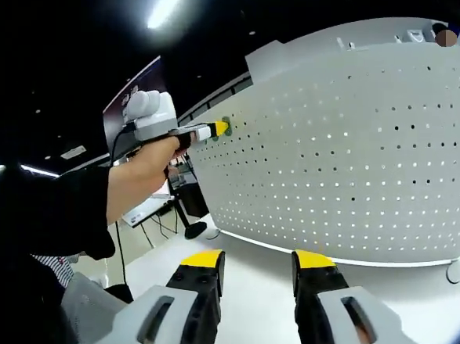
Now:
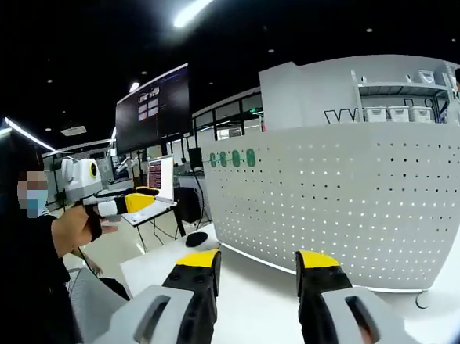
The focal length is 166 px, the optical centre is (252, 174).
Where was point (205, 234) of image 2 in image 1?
[204, 224]
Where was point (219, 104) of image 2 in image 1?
[212, 96]
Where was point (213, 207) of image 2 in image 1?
[206, 191]
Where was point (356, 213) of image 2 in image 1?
[358, 167]
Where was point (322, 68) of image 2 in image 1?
[308, 41]
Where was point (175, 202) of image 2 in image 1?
[173, 196]
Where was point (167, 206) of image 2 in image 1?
[164, 201]
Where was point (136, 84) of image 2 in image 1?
hidden
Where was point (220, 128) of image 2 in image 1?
hidden
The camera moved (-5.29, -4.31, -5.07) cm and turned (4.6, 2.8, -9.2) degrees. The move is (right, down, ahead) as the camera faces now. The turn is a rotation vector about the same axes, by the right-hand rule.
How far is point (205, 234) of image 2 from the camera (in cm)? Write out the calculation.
Match in image 1: (204, 224)
Lens distortion: too large to triangulate
Depth by eye ≈ 62.9 cm
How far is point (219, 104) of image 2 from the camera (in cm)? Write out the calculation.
Match in image 1: (212, 96)
Lens distortion: too large to triangulate
Depth by eye ≈ 435.1 cm
